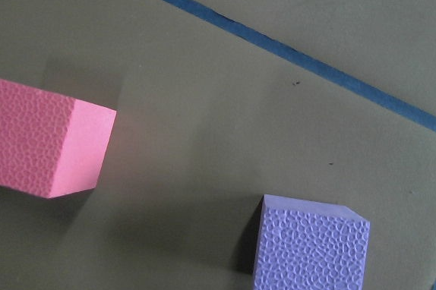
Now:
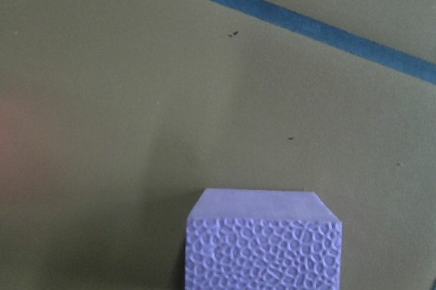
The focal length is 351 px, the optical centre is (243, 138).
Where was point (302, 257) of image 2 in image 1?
[341, 243]
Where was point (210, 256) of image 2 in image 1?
[277, 236]
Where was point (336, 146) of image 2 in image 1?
[365, 173]
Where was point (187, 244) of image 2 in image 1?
[263, 225]
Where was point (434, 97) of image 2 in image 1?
out of view
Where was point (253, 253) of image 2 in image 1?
[307, 237]
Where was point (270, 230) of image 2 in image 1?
[320, 222]
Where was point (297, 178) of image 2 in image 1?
[333, 194]
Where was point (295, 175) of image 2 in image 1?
[332, 192]
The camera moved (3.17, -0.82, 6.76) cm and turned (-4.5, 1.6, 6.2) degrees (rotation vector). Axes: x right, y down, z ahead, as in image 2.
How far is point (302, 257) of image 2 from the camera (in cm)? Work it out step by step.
Match in image 1: (341, 243)
Lens distortion: small
Without the rotation = (341, 243) rotated by (4.5, -1.6, -6.2) degrees = (338, 203)
Shift in y = 203 − 257 = -54 px
Pixels from centre = 203 − 138 = 65 px
Depth = (focal length × move down − pixels from centre × move ahead) / shift = (351 × (-0.82) − 65 × 6.76) / (-54) = (-287.82 − 439.4) / (-54) = -727.22 / (-54) = 13.5 cm
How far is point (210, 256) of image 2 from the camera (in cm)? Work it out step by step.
Match in image 1: (277, 236)
Lens distortion: small
Without the rotation = (277, 236) rotated by (4.5, -1.6, -6.2) degrees = (275, 203)
Shift in x = 275 − 210 = 65 px
Pixels from centre = 275 − 243 = 32 px
Depth = (focal length × move right − pixels from centre × move ahead) / shift = (351 × 3.17 − 32 × 6.76) / 65 = (1112.67 − 216.32) / 65 = 896.35 / 65 = 13.8 cm
